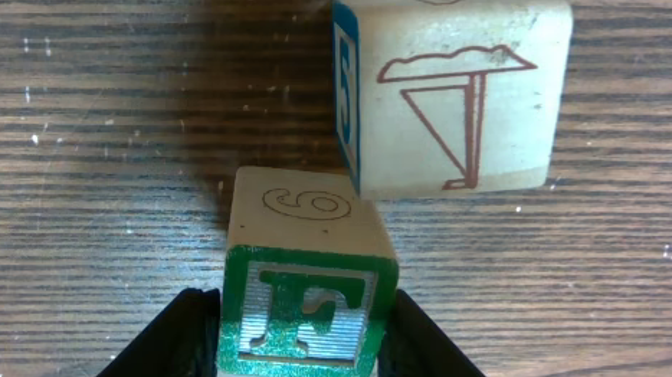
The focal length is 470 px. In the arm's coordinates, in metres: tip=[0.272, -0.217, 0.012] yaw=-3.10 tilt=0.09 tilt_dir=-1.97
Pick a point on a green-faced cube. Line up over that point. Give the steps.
Green-faced cube: at (311, 278)
Spot straight below the gripper: (277, 315)
Error right in the image ≈ 0.006 m
Error up in the image ≈ 0.017 m
Image right, in the arm's axes = (cos(yaw), sin(yaw)) = (cos(-3.10), sin(-3.10)) = (-0.999, -0.042)
Image up, in the arm's axes = (-sin(yaw), cos(yaw)) = (0.042, -0.999)
Move = error right · image right + error up · image up = 0.006 · (-0.999, -0.042) + 0.017 · (0.042, -0.999) = (-0.005, -0.017) m
New position = tip + move = (0.272, -0.217) + (-0.005, -0.017) = (0.267, -0.234) m
Distance to move = √((-0.005)² + (-0.017)²) = 0.018 m
Already lined up (within 0.02 m)? 0.018 < 0.02, so yes
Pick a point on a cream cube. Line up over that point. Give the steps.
Cream cube: at (451, 55)
Spot straight below the gripper: (277, 315)
Error right in the image ≈ 0.024 m
Error up in the image ≈ 0.055 m
Image right, in the arm's axes = (cos(yaw), sin(yaw)) = (cos(-3.10), sin(-3.10)) = (-0.999, -0.042)
Image up, in the arm's axes = (-sin(yaw), cos(yaw)) = (0.042, -0.999)
Move = error right · image right + error up · image up = 0.024 · (-0.999, -0.042) + 0.055 · (0.042, -0.999) = (-0.022, -0.056) m
New position = tip + move = (0.272, -0.217) + (-0.022, -0.056) = (0.250, -0.273) m
Distance to move = √((-0.022)² + (-0.056)²) = 0.060 m
Already lined up (within 0.02 m)? 0.060 ≥ 0.02, so no
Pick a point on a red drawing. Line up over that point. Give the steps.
Red drawing: at (403, 69)
Spot straight below the gripper: (277, 315)
Error right in the image ≈ 0.018 m
Error up in the image ≈ 0.053 m
Image right, in the arm's axes = (cos(yaw), sin(yaw)) = (cos(-3.10), sin(-3.10)) = (-0.999, -0.042)
Image up, in the arm's axes = (-sin(yaw), cos(yaw)) = (0.042, -0.999)
Move = error right · image right + error up · image up = 0.018 · (-0.999, -0.042) + 0.053 · (0.042, -0.999) = (-0.016, -0.054) m
New position = tip + move = (0.272, -0.217) + (-0.016, -0.054) = (0.256, -0.271) m
Distance to move = √((-0.016)² + (-0.054)²) = 0.056 m
Already lined up (within 0.02 m)? 0.056 ≥ 0.02, so no
